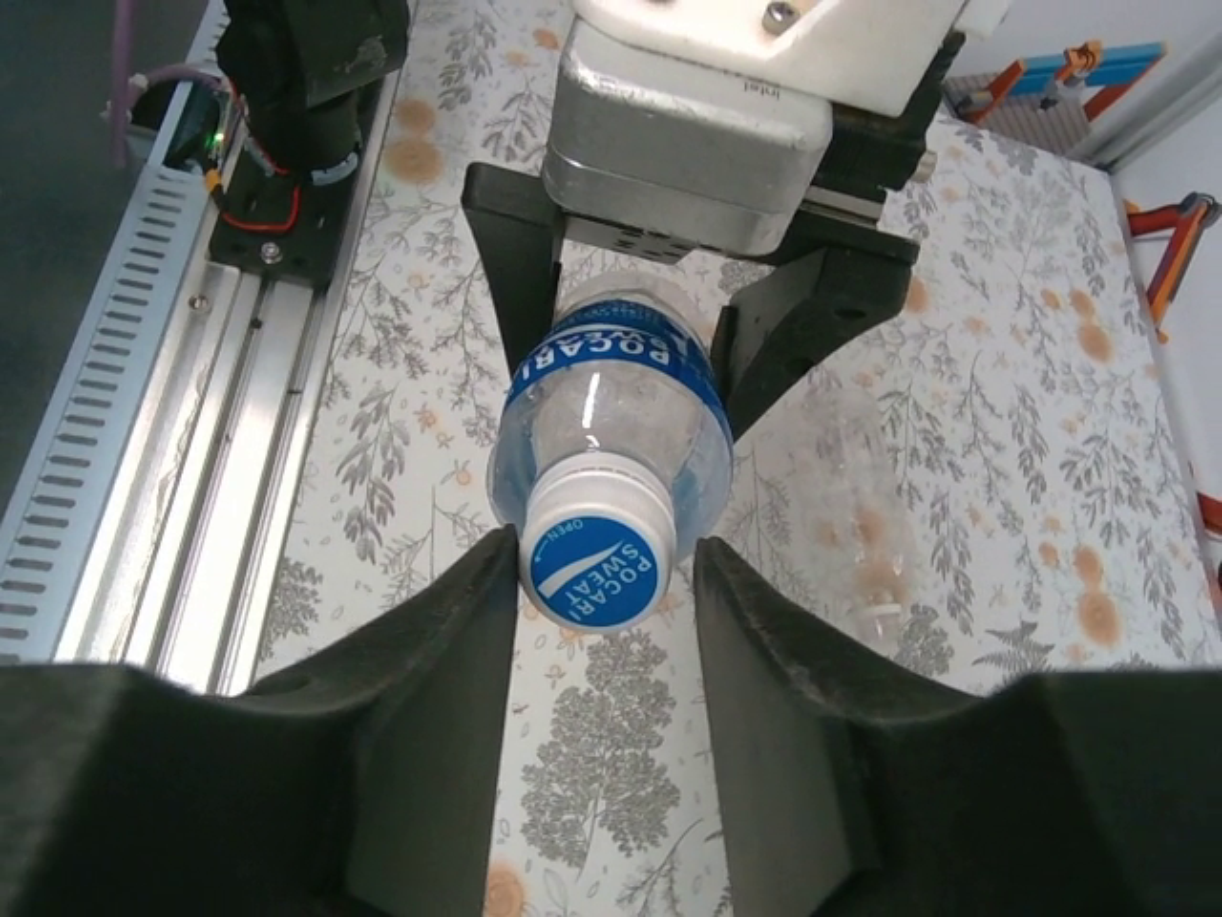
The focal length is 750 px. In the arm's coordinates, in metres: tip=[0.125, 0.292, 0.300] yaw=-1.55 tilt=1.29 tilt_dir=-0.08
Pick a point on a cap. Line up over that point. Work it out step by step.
Cap: pixel (598, 554)
Spot straight below the gripper: (605, 552)
Offset right in the image ≈ -0.003 m
Offset up in the image ≈ -0.003 m
Image right, in the arm's axes = (cos(yaw), sin(yaw)) = (cos(-1.55), sin(-1.55)) = (0.021, -1.000)
Image up, in the arm's axes = (-sin(yaw), cos(yaw)) = (1.000, 0.021)
Move = offset right · image right + offset up · image up = -0.003 · (0.021, -1.000) + (-0.003) · (1.000, 0.021) = (-0.003, 0.003) m
New position = tip + move = (0.125, 0.292) + (-0.003, 0.003) = (0.122, 0.295) m
Length of the move = √((-0.003)² + 0.003²) = 0.004 m
Lined up already (within 0.02 m)? 0.004 < 0.02, so yes
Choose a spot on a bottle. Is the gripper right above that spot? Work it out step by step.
Bottle: pixel (611, 413)
Spot straight below the gripper: (605, 552)
Offset right in the image ≈ 0.004 m
Offset up in the image ≈ 0.035 m
Image right, in the arm's axes = (cos(yaw), sin(yaw)) = (cos(-1.55), sin(-1.55)) = (0.021, -1.000)
Image up, in the arm's axes = (-sin(yaw), cos(yaw)) = (1.000, 0.021)
Move = offset right · image right + offset up · image up = 0.004 · (0.021, -1.000) + 0.035 · (1.000, 0.021) = (0.035, -0.003) m
New position = tip + move = (0.125, 0.292) + (0.035, -0.003) = (0.160, 0.289) m
Length of the move = √(0.035² + (-0.003)²) = 0.035 m
Lined up (within 0.02 m)? 0.035 ≥ 0.02, so no
